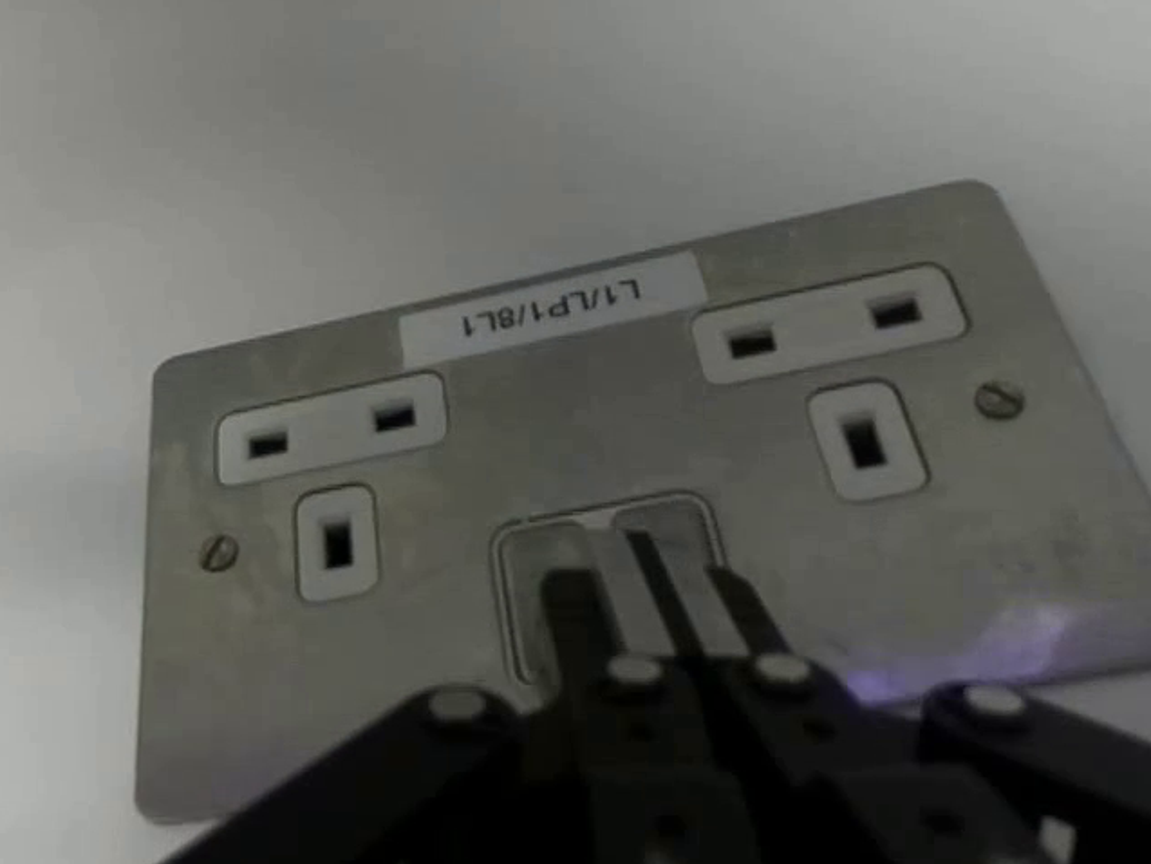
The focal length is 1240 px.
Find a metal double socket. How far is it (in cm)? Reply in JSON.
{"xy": [559, 441], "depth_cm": 19.4}
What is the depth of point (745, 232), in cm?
20.8
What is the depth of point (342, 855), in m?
0.099
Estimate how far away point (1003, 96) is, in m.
0.211
